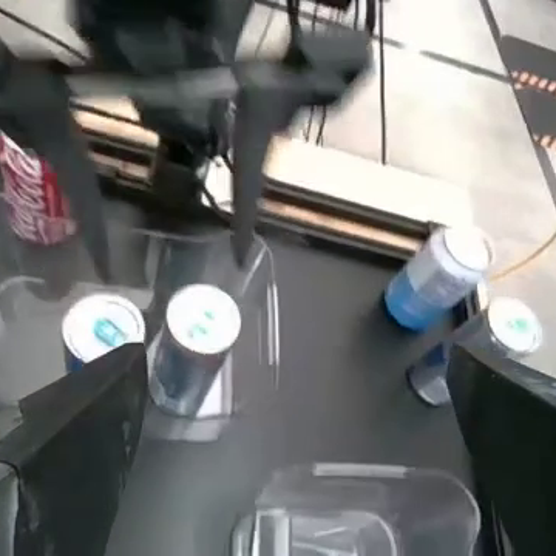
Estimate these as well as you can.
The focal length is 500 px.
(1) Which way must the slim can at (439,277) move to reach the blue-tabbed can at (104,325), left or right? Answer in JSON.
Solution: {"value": "left"}
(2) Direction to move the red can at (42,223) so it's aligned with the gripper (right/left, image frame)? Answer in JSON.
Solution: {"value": "right"}
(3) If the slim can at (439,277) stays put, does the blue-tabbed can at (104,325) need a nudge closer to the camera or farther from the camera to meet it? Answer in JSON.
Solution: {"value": "farther"}
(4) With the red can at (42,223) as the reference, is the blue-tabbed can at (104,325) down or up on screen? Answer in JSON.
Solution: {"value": "down"}
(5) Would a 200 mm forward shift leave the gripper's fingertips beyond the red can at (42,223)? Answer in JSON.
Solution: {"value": false}
